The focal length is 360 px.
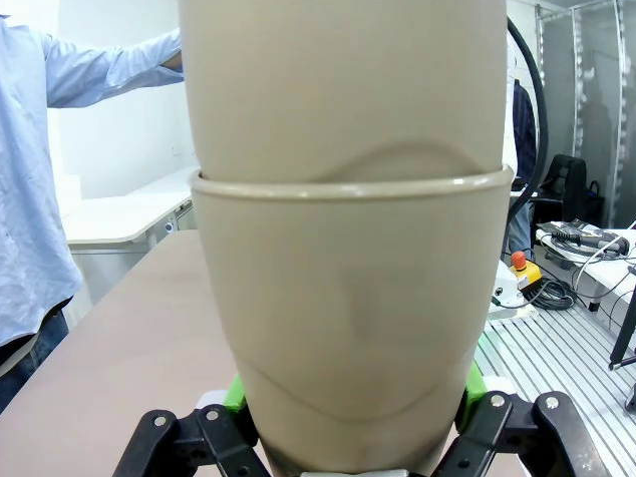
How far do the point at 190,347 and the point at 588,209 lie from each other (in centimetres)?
317.3

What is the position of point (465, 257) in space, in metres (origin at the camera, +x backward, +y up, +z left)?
(-0.064, -0.003, -0.028)

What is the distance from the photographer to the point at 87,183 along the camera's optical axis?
1.817 metres

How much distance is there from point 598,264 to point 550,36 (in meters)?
3.361

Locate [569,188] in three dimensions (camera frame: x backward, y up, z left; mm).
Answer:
(-2209, 371, -1843)

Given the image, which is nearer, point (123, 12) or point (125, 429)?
point (125, 429)

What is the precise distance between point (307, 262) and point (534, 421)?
0.078m

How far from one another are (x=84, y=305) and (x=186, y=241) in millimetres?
1304

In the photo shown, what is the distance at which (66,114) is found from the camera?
155.1 cm

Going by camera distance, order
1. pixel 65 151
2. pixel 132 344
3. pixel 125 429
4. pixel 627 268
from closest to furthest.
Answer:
pixel 125 429 → pixel 132 344 → pixel 627 268 → pixel 65 151

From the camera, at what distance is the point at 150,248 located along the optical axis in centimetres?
114.1

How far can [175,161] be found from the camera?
3169 mm

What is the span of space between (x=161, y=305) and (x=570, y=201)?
274.5cm

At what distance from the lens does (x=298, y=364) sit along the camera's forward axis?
73 millimetres

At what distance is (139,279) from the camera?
67.8cm

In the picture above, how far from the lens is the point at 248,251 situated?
6.6 centimetres

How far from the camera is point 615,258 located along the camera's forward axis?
80.4 cm

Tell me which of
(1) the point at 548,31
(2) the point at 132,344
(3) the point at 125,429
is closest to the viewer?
(3) the point at 125,429

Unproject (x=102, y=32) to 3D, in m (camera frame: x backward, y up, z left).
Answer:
(-1.747, 1.307, 1.356)

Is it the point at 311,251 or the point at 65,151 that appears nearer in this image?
the point at 311,251

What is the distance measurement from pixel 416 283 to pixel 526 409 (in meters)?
0.061

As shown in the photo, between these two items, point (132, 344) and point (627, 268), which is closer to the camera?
point (132, 344)

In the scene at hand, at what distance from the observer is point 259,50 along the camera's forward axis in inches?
2.04
